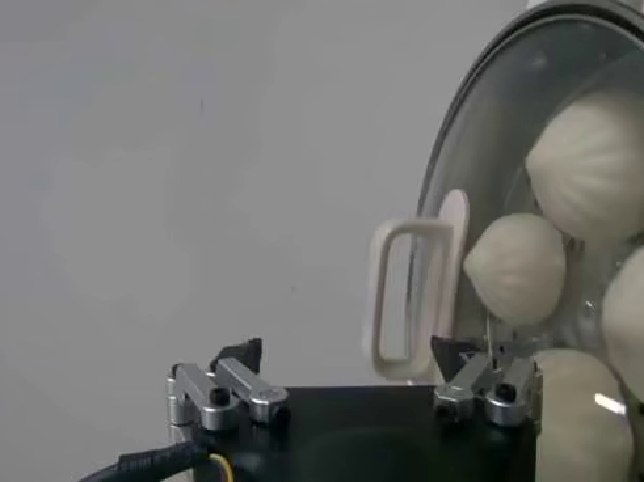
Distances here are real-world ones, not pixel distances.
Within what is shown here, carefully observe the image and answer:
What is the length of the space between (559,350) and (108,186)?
53.2 centimetres

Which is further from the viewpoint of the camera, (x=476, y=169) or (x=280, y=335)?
(x=280, y=335)

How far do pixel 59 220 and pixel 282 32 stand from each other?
374mm

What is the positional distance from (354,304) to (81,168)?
0.397 m

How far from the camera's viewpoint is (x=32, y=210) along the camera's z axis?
55.6 cm

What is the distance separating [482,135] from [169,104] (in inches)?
15.96

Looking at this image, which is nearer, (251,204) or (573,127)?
(573,127)

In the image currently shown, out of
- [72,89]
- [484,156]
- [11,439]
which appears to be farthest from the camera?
[11,439]

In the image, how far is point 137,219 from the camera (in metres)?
0.562

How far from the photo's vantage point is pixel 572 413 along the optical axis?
0.728 feet

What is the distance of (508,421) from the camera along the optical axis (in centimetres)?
14.8

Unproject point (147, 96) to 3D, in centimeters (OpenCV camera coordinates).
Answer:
(-21.9, -18.2, 54.4)

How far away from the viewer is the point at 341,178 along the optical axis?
56.7 centimetres

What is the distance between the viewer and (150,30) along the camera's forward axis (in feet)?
1.753

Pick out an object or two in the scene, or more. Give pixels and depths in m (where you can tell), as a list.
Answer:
- lid (480, 144): 0.300 m
- handle (407, 295)
- baozi (605, 157): 0.201 m

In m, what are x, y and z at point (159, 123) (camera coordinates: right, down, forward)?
(-0.206, -0.148, 0.548)

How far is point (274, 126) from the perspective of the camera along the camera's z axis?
1.818 feet

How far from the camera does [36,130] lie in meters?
0.544
